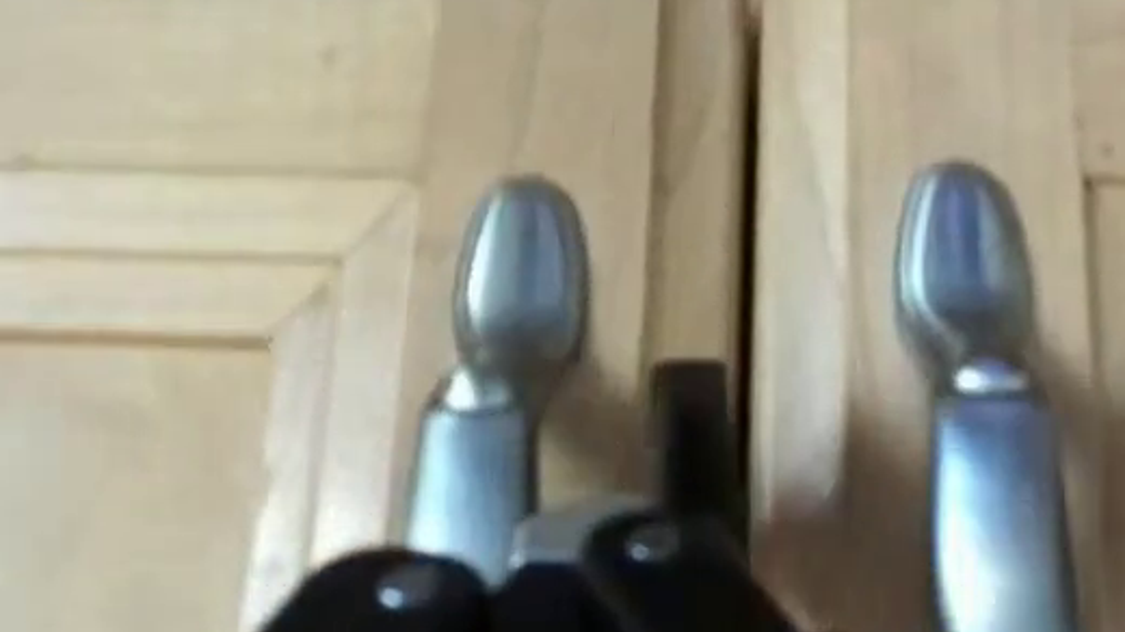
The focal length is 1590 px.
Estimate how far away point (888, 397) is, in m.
0.175
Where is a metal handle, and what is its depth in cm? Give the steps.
Location: (1002, 565)
Opposite edges: (930, 493), (1061, 477)
Apparent size = √((1061 - 930)² + (493 - 477)²) = 132 px
Real size ≈ 1.3 cm
Depth = focal length × real size / apparent size = 1590 × 1.3 / 132 = 15.7 cm
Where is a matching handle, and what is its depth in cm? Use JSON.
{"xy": [520, 293], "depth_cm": 18.1}
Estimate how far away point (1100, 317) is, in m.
0.183
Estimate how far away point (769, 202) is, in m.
0.187
